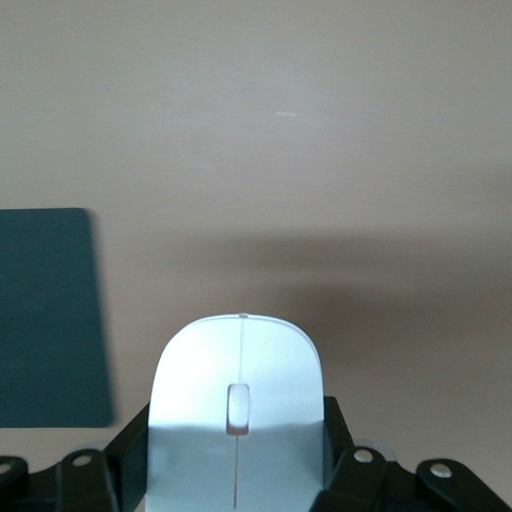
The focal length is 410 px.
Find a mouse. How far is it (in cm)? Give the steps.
Location: (236, 415)
Opposite edges: (148, 412), (323, 412)
Size in the image = 323 - 148 = 175 px
Physical size: about 5.9 cm
Depth = focal length * physical size / size in the image = 410 * 5.9 / 175 = 13.8 cm
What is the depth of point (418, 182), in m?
0.335
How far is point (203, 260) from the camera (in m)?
0.355
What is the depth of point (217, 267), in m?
0.356
